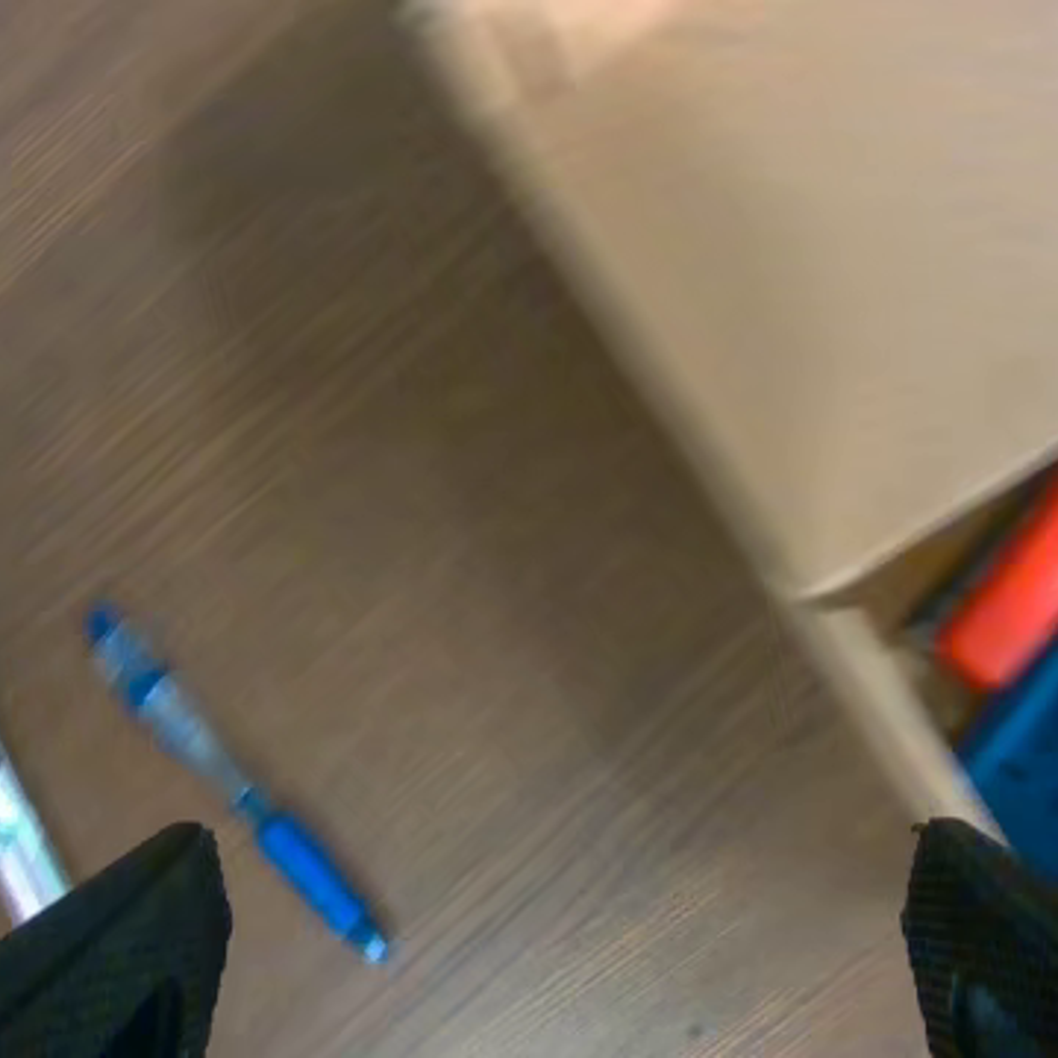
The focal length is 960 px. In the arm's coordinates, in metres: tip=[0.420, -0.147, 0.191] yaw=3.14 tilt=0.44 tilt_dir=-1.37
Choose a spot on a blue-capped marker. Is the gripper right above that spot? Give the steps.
Blue-capped marker: pixel (127, 662)
Spot straight below the gripper: (636, 621)
Offset right in the picture ≈ -0.164 m
Offset up in the picture ≈ -0.017 m
Picture right, in the arm's axes = (cos(yaw), sin(yaw)) = (cos(3.14), sin(3.14)) = (-1.000, 0.002)
Picture up, in the arm's axes = (-sin(yaw), cos(yaw)) = (-0.002, -1.000)
Move = offset right × picture right + offset up × picture up = -0.164 × (-1.000, 0.002) + (-0.017) × (-0.002, -1.000) = (0.164, 0.017) m
Target = tip + move = (0.420, -0.147) + (0.164, 0.017) = (0.584, -0.130) m
Distance to move = √(0.164² + 0.017²) = 0.165 m
Lined up (within 0.02 m)? 0.165 ≥ 0.02, so no
